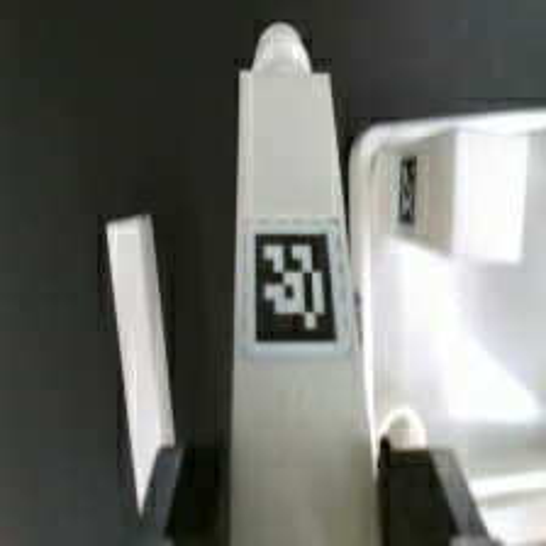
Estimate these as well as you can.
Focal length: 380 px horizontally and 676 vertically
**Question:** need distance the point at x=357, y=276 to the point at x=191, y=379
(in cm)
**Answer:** 12.8 centimeters

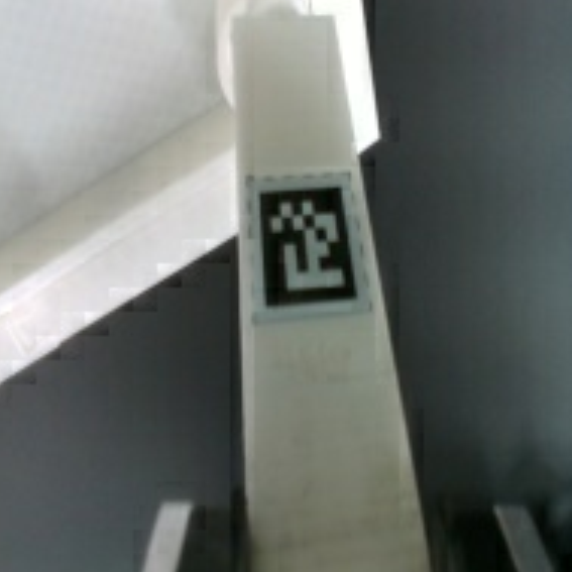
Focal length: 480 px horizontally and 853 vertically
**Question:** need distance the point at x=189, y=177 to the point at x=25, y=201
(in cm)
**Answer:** 8.7 centimeters

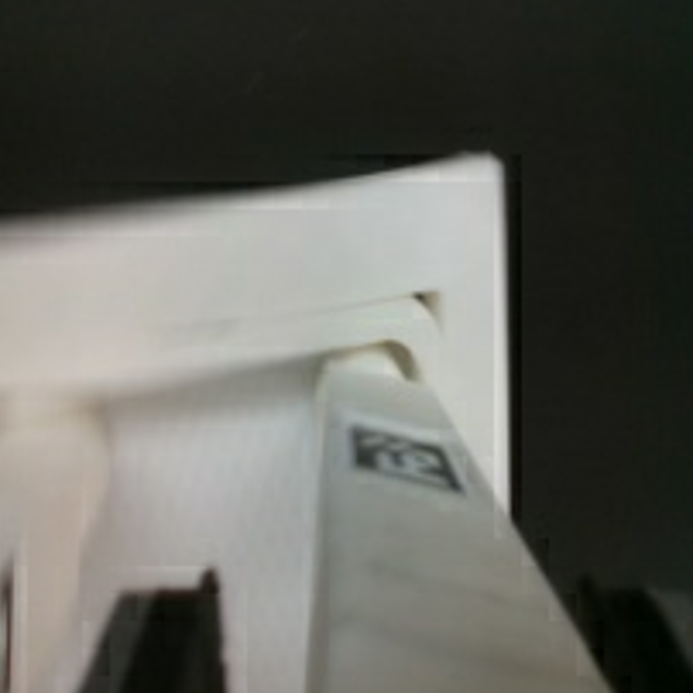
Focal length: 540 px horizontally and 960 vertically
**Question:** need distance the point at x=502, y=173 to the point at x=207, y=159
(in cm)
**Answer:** 10.4 centimeters

